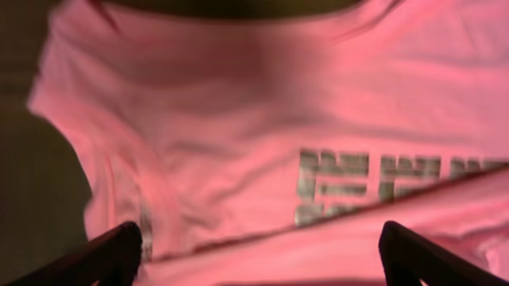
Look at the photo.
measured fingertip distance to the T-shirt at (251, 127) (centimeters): 11
